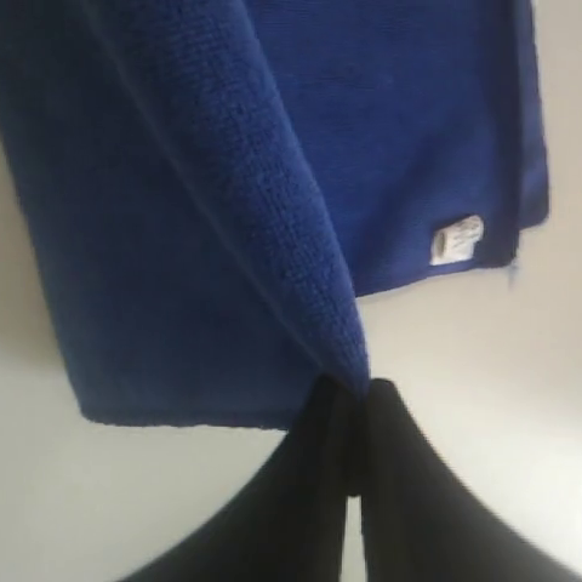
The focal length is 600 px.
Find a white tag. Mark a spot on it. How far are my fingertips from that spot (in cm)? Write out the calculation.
Where the fingertips would meet: pixel (351, 423), depth ≈ 12.0 cm
White tag: pixel (455, 238), depth ≈ 27.8 cm
Forward = object depth − fingertip depth = 27.8 − 12.0 = 15.8 cm
Right of the fingertips ≈ 4.8 cm
Down from the fingertips ≈ -4.4 cm
Total distance = √(forward² + right² + down²) = √(15.8² + 4.8² + (-4.4)²) = 17.1 cm
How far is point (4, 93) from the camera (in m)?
0.170
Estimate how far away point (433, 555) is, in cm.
6.3
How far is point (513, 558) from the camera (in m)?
0.063
